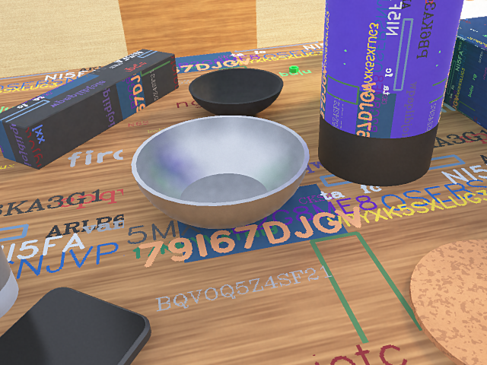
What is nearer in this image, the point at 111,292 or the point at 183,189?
the point at 111,292

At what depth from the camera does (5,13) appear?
3.621 metres

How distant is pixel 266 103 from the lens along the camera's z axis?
43.1 cm

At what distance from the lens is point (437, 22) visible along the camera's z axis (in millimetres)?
283

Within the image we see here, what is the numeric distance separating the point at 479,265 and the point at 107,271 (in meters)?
0.217

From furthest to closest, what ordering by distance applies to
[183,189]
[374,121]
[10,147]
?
[10,147]
[183,189]
[374,121]

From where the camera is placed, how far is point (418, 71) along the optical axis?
0.298 meters

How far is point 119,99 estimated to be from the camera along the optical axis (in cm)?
44.7

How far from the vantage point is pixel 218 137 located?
0.367 m

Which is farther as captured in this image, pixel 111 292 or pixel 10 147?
pixel 10 147

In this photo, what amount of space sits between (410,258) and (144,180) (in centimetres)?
17.6

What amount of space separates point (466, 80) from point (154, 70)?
29.7 centimetres

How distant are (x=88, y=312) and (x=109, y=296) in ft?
0.070

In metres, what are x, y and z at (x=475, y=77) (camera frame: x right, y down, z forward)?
(0.203, -0.092, 0.411)

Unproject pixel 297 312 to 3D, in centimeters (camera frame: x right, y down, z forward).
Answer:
(2.9, 6.9, 25.1)

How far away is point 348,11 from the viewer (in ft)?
0.958

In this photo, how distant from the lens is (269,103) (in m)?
0.437
